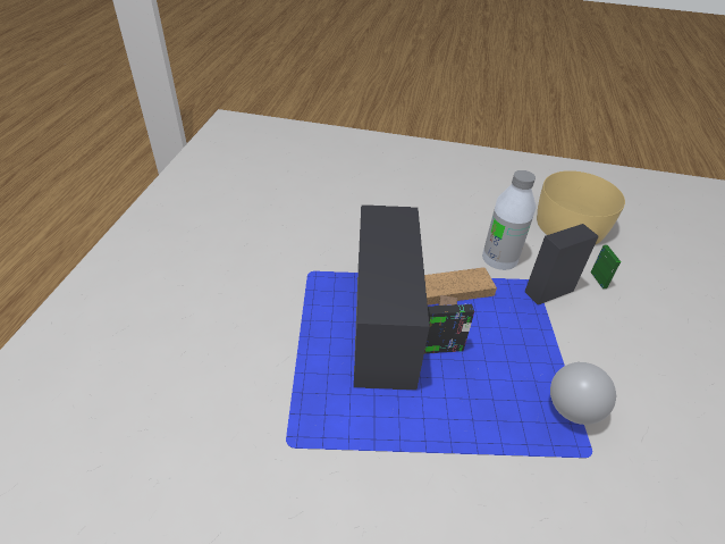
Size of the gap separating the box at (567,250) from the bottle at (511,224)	2.0 in
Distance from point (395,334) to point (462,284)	8.8 in
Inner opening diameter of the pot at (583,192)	5.1 in
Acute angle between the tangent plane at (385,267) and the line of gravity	90°
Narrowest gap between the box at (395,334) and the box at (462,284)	0.4 in
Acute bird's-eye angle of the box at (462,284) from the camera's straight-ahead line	75°
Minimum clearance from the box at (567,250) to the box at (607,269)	1.9 in
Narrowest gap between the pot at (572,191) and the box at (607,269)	2.1 in
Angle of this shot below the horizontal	43°
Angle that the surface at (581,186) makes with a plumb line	5°
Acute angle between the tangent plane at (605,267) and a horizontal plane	90°
